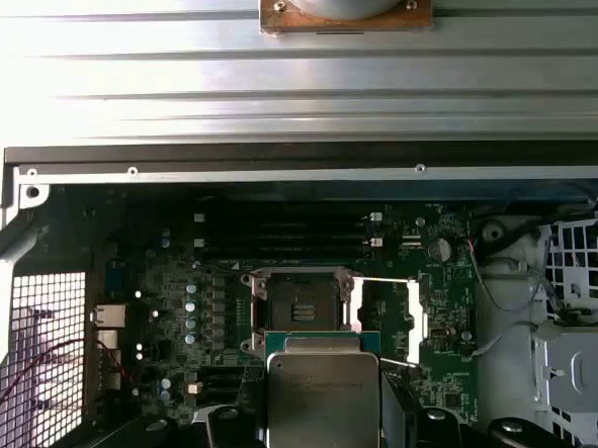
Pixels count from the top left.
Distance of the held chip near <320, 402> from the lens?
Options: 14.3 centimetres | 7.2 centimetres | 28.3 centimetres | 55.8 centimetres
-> 14.3 centimetres
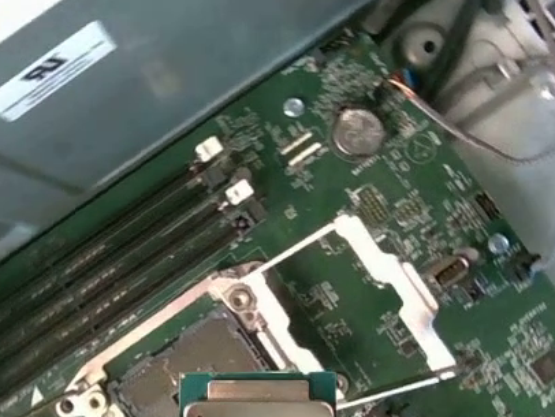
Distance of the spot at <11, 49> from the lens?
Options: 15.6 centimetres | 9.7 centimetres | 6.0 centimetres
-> 9.7 centimetres
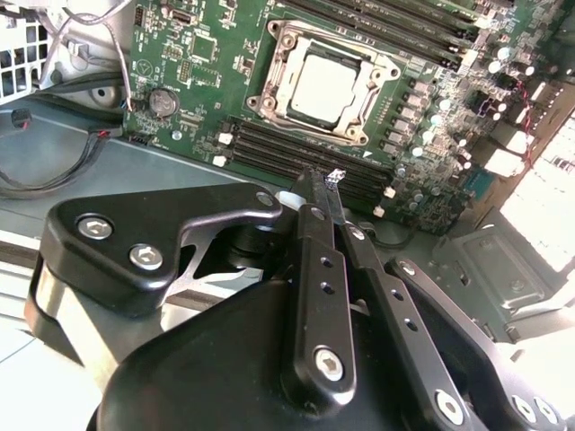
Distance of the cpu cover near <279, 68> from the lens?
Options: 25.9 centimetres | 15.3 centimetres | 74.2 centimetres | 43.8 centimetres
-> 25.9 centimetres
